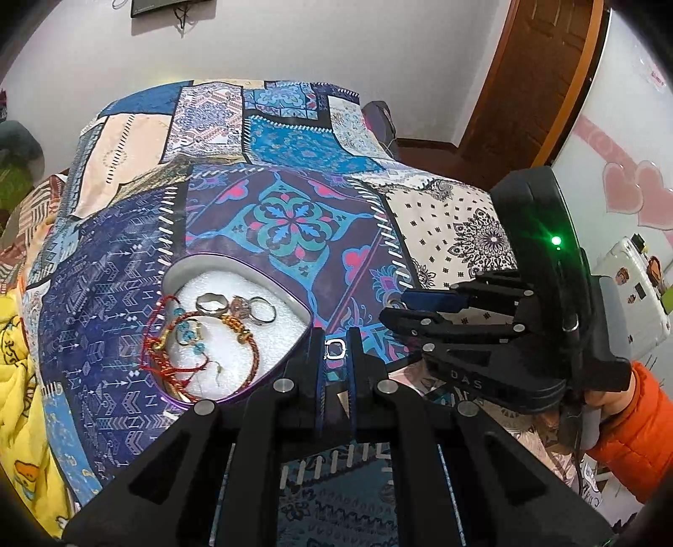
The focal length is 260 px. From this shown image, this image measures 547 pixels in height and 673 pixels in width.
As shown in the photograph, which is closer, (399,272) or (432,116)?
(399,272)

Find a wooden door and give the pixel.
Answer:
[525,84]

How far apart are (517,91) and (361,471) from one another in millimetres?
2139

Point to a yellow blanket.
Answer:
(16, 378)

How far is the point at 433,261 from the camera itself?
0.26m

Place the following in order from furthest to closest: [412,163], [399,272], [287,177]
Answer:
1. [412,163]
2. [287,177]
3. [399,272]

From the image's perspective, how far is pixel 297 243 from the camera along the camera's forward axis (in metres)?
0.21

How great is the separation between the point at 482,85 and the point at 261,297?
224.0 centimetres

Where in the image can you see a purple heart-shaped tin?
(294,301)

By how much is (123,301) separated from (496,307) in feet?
0.93

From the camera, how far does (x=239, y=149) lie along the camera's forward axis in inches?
17.26

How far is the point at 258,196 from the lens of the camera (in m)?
0.23

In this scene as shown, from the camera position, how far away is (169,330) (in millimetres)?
121

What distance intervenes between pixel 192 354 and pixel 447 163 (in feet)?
7.01

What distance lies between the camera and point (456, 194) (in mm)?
313

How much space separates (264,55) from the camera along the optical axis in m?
0.92

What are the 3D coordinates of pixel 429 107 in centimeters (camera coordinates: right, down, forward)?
(68.0, -121.9, 156.1)

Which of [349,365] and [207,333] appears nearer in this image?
[349,365]

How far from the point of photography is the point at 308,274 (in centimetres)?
20.3

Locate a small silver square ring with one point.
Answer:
[335,350]

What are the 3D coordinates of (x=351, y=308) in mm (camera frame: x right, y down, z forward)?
(11, 29, 203)
